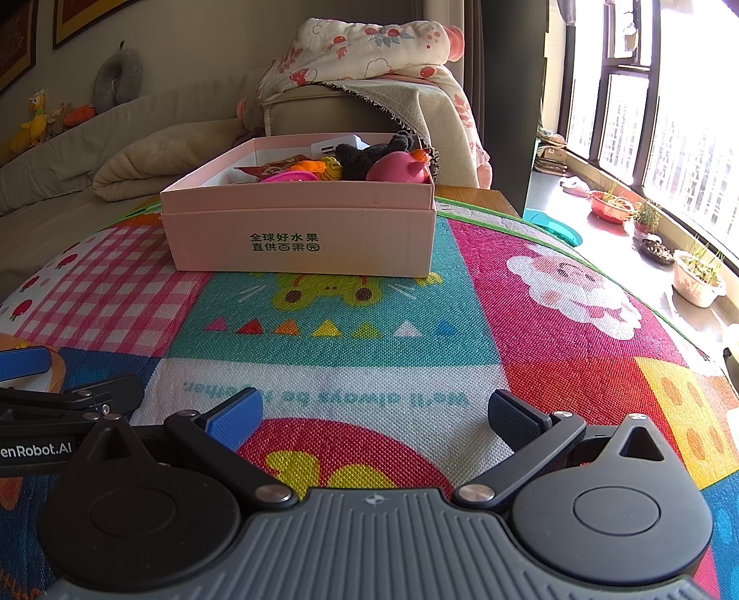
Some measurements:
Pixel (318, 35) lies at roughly 408 millimetres from the camera.
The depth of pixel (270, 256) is 228 millimetres.
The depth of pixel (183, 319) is 197 millimetres.
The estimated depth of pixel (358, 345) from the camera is 182 millimetres.
